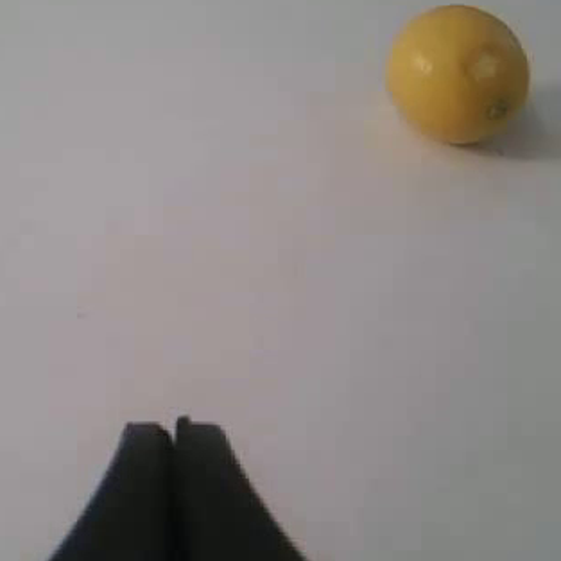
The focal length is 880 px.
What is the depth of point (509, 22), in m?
0.495
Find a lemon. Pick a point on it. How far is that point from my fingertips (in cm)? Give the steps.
Where the fingertips would meet: pixel (172, 487), depth ≈ 12.0 cm
Lemon: pixel (459, 67), depth ≈ 37.7 cm
Ahead = object depth - fingertip depth = 37.7 - 12.0 = 25.7 cm
Right of the fingertips ≈ 12.6 cm
Down from the fingertips ≈ -11.1 cm
Straight-line distance = √(ahead² + right² + down²) = √(25.7² + 12.6² + (-11.1)²) = 30.7 cm
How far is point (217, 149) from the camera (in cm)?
42.8
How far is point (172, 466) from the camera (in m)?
0.102
